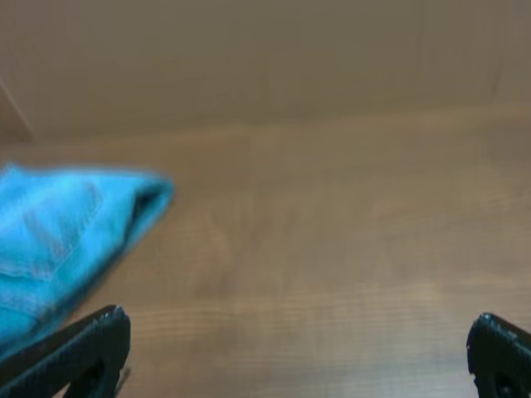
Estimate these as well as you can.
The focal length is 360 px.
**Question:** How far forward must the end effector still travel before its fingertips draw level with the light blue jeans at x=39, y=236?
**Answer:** 21.5 centimetres from the fingertips.

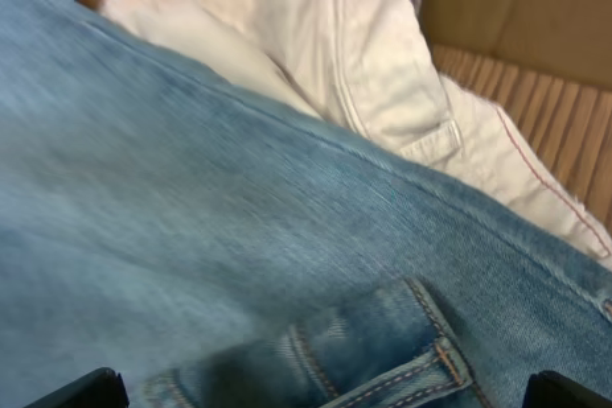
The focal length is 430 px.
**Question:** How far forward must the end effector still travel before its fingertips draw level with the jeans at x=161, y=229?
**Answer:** 7.1 centimetres from the fingertips.

